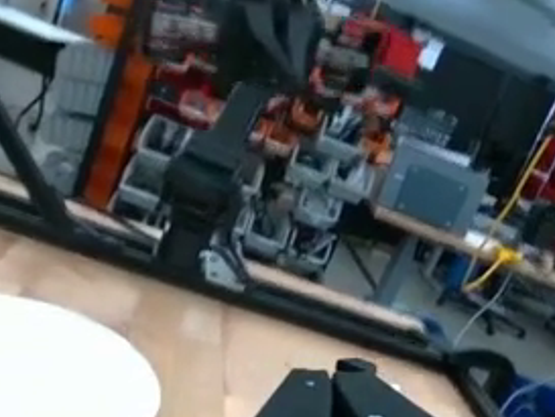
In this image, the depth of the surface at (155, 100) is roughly 233.4 centimetres.
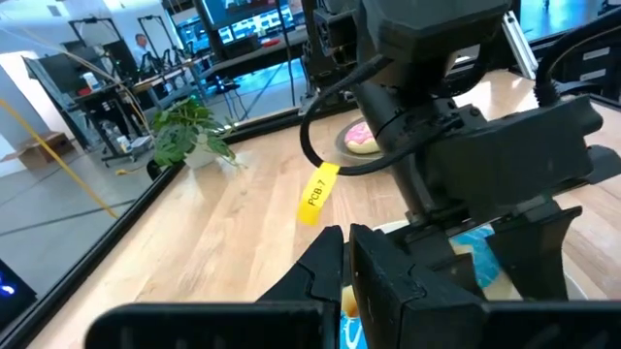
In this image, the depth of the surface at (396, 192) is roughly 38.8 centimetres.
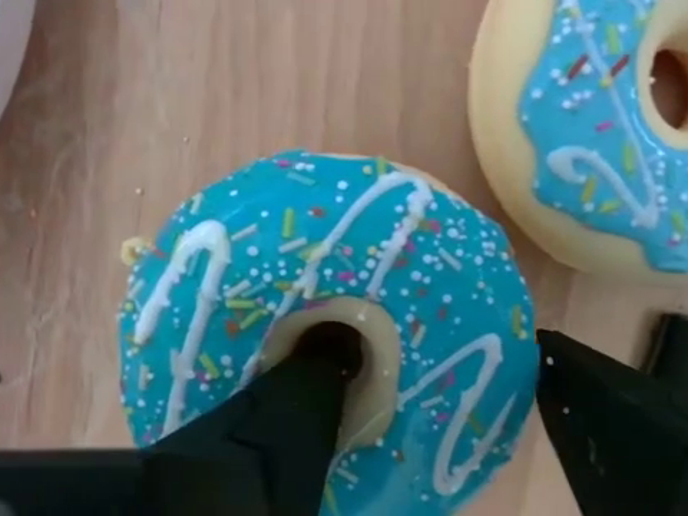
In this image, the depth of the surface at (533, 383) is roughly 9.0 centimetres.
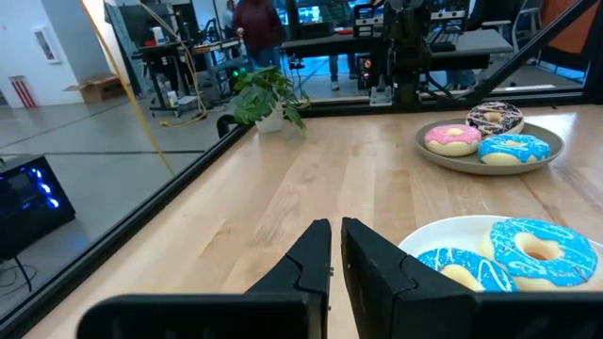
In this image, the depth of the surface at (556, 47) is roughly 341.2 centimetres.
